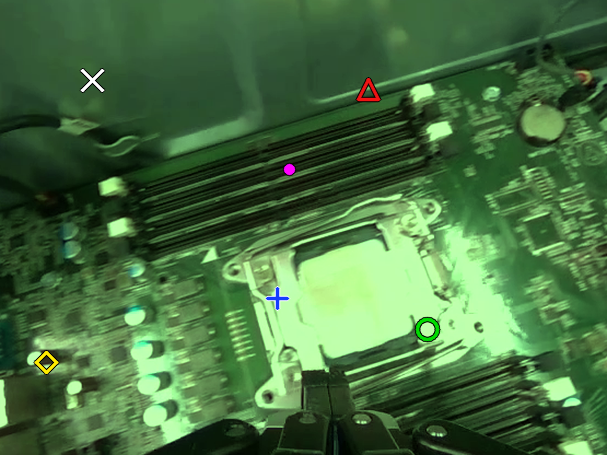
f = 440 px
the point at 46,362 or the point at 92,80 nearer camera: point at 92,80
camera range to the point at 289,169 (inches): 8
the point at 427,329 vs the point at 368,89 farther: point at 368,89
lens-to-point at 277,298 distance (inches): 7
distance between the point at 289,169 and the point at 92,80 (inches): 4
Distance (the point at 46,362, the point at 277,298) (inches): 4
